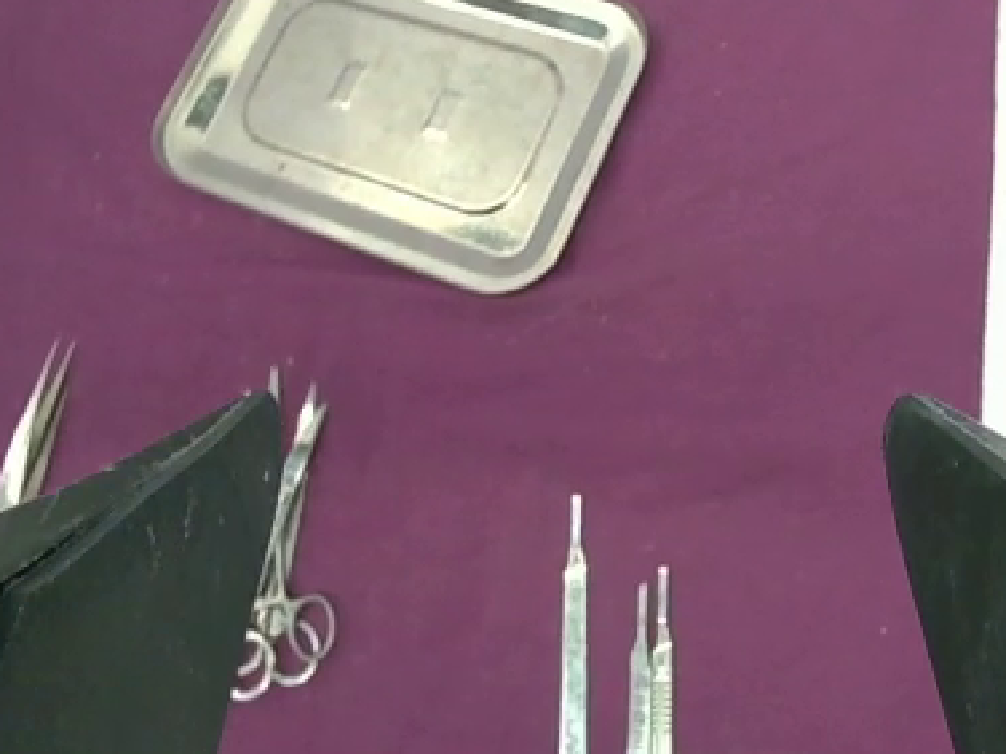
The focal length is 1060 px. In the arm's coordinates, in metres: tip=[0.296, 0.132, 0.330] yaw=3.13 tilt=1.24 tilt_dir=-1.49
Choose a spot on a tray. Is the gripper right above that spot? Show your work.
Tray: pixel (413, 105)
Spot straight below the gripper: (777, 597)
Offset right in the image ≈ -0.172 m
Offset up in the image ≈ 0.248 m
Image right, in the arm's axes = (cos(yaw), sin(yaw)) = (cos(3.13), sin(3.13)) = (-1.000, 0.012)
Image up, in the arm's axes = (-sin(yaw), cos(yaw)) = (-0.012, -1.000)
Move = offset right × image right + offset up × image up = -0.172 × (-1.000, 0.012) + 0.248 × (-0.012, -1.000) = (0.169, -0.250) m
Goal = tip + move = (0.296, 0.132) + (0.169, -0.250) = (0.465, -0.118) m
Length of the move = √(0.169² + (-0.250)²) = 0.302 m
Lined up (within 0.02 m)? 0.302 ≥ 0.02, so no
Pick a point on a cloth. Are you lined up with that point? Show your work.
Cloth: pixel (769, 274)
Spot straight below the gripper: (777, 597)
Offset right in the image ≈ 0.004 m
Offset up in the image ≈ 0.141 m
Image right, in the arm's axes = (cos(yaw), sin(yaw)) = (cos(3.13), sin(3.13)) = (-1.000, 0.012)
Image up, in the arm's axes = (-sin(yaw), cos(yaw)) = (-0.012, -1.000)
Move = offset right × image right + offset up × image up = 0.004 × (-1.000, 0.012) + 0.141 × (-0.012, -1.000) = (-0.006, -0.141) m
Goal = tip + move = (0.296, 0.132) + (-0.006, -0.141) = (0.290, -0.009) m
Length of the move = √((-0.006)² + (-0.141)²) = 0.141 m
Lined up (within 0.02 m)? 0.141 ≥ 0.02, so no
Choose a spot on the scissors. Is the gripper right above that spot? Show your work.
Scissors: pixel (292, 629)
Spot straight below the gripper: (777, 597)
Offset right in the image ≈ -0.217 m
Offset up in the image ≈ -0.012 m
Image right, in the arm's axes = (cos(yaw), sin(yaw)) = (cos(3.13), sin(3.13)) = (-1.000, 0.012)
Image up, in the arm's axes = (-sin(yaw), cos(yaw)) = (-0.012, -1.000)
Move = offset right × image right + offset up × image up = -0.217 × (-1.000, 0.012) + (-0.012) × (-0.012, -1.000) = (0.217, 0.009) m
Goal = tip + move = (0.296, 0.132) + (0.217, 0.009) = (0.513, 0.141) m
Length of the move = √(0.217² + 0.009²) = 0.217 m
Lined up (within 0.02 m)? 0.217 ≥ 0.02, so no
